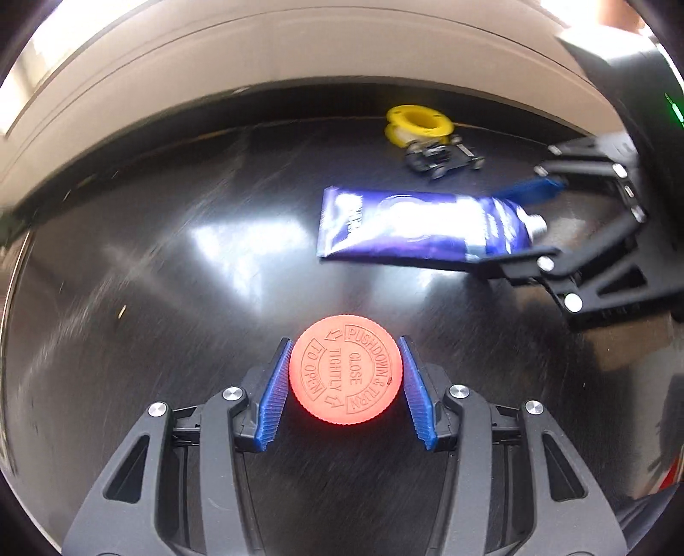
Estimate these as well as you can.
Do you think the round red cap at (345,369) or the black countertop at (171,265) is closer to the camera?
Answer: the round red cap
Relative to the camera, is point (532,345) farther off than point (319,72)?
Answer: no
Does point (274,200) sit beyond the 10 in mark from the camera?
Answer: no
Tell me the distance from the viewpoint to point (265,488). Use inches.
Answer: 3.7 in
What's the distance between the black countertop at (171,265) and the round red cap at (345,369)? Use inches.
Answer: 5.2 in
